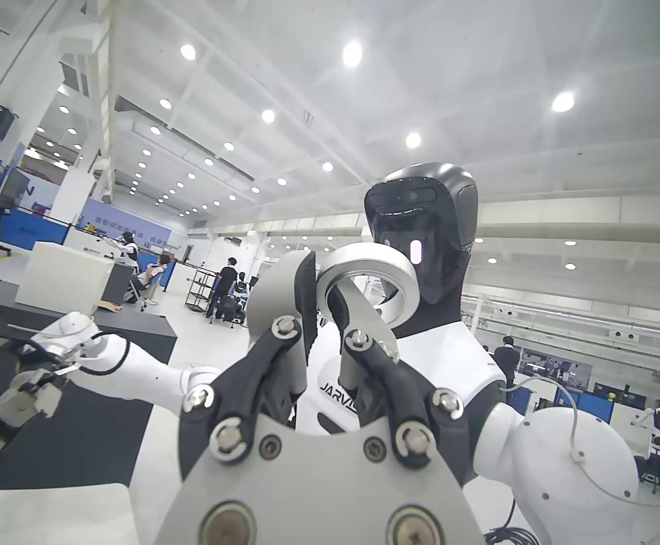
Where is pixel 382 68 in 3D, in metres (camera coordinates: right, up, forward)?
(0.876, 2.996, 3.433)

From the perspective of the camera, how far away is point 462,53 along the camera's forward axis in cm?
295.6

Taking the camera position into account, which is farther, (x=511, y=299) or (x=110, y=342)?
(x=511, y=299)

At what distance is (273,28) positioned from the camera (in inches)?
128.98

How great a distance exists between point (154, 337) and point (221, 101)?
5.506 metres

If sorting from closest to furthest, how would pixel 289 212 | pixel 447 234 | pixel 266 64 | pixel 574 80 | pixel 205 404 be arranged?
pixel 205 404
pixel 447 234
pixel 574 80
pixel 266 64
pixel 289 212

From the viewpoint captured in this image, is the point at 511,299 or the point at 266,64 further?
the point at 511,299

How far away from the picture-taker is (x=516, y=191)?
15.379 ft

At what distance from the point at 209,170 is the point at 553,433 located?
8275mm

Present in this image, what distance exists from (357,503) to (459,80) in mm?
4669

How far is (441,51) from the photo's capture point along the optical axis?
9.859 ft

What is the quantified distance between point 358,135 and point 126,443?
17.134 ft

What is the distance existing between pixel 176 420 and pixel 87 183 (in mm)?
6925

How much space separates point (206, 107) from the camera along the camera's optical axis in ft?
16.696

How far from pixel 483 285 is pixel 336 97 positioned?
238.81 inches

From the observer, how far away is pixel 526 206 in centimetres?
479.2

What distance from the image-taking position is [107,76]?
4.608m

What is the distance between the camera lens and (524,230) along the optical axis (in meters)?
4.957

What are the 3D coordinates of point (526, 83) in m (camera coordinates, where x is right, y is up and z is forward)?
(2.745, 2.577, 3.015)

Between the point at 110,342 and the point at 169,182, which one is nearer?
the point at 110,342

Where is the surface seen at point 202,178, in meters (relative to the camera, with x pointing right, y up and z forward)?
(-3.611, 2.946, 7.331)

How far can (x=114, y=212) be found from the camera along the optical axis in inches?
242.18

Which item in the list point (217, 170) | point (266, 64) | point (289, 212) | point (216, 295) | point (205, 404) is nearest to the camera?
point (205, 404)
